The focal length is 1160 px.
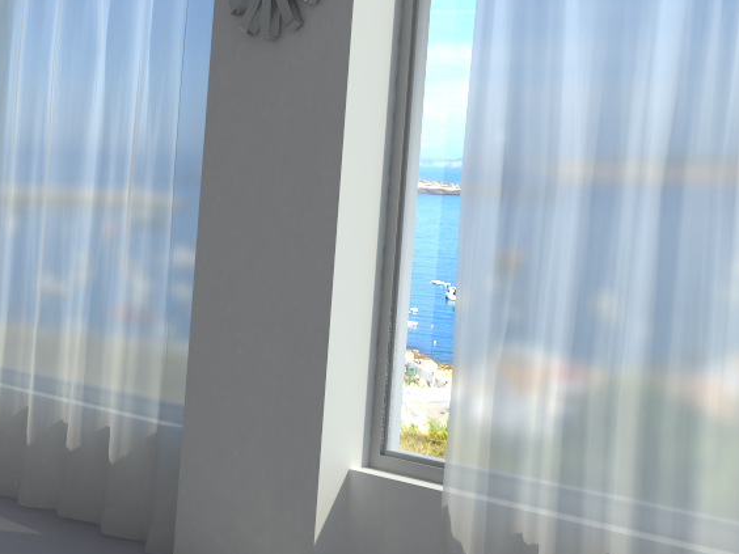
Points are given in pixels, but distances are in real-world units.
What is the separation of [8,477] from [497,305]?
9.70ft

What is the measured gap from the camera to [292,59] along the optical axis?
13.7ft

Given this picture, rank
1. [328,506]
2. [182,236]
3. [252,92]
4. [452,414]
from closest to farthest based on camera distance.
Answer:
[452,414]
[328,506]
[252,92]
[182,236]

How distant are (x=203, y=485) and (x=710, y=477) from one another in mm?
1992

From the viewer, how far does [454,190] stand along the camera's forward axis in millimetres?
4006

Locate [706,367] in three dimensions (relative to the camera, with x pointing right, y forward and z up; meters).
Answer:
(0.91, 3.18, -0.24)

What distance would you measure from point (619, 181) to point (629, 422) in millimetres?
688

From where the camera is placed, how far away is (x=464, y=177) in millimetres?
3744

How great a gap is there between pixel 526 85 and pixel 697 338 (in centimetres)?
94

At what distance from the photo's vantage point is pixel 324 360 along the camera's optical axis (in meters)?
3.99

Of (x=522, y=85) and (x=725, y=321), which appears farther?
(x=522, y=85)

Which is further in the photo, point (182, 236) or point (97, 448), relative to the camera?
point (97, 448)

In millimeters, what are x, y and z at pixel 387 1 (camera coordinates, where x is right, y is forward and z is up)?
(62, 4108, 975)

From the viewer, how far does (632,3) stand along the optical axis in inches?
132

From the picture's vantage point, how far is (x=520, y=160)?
3.58 meters

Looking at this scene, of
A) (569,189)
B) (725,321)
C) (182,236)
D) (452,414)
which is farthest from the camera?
(182,236)

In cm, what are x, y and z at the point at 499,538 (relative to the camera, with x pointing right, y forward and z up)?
(40, 357, -80)

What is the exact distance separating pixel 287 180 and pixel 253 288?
0.42m

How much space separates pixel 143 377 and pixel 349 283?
1.23 metres

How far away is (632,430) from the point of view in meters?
3.24

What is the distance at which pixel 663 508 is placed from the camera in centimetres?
322

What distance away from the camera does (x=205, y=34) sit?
181 inches

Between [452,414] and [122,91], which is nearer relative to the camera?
[452,414]
